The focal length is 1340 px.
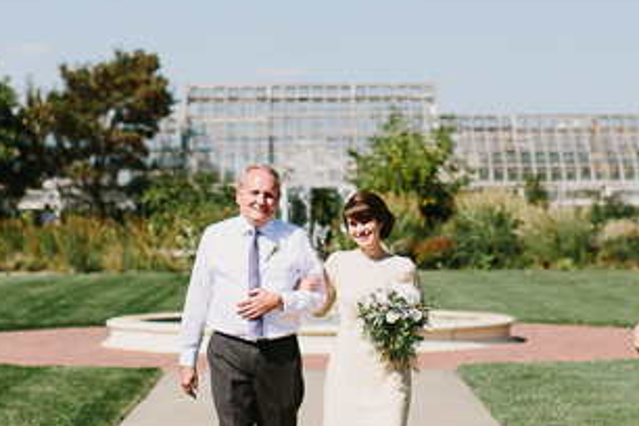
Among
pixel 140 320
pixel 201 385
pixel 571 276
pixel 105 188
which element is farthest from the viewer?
pixel 105 188

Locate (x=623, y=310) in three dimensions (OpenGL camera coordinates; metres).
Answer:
(5.21, -1.66, -22.98)

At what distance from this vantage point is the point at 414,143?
35.8 m

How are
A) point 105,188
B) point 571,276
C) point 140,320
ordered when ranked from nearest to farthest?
1. point 140,320
2. point 571,276
3. point 105,188

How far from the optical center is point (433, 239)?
3287 centimetres

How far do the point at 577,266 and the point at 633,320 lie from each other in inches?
483

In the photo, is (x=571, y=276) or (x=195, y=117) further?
(x=195, y=117)

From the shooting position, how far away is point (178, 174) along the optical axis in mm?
42118

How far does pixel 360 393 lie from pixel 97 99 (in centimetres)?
3889

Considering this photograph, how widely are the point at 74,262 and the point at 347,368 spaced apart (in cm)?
2672

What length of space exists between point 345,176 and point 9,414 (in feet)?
68.0

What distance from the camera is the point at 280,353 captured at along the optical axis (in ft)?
24.2

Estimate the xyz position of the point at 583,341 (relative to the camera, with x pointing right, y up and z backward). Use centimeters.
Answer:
(372, -180, -1892)

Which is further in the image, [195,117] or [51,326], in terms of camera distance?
[195,117]

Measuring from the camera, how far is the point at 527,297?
82.8 ft

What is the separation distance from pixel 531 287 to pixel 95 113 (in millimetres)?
21686

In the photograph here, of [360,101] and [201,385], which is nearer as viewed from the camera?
[201,385]

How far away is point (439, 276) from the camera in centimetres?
3000

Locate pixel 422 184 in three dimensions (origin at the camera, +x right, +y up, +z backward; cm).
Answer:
(271, 74, -3497)

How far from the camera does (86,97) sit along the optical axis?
4526 cm

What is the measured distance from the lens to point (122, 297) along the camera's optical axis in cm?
2537

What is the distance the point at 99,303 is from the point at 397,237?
10.1 m

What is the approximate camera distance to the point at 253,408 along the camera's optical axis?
24.3ft
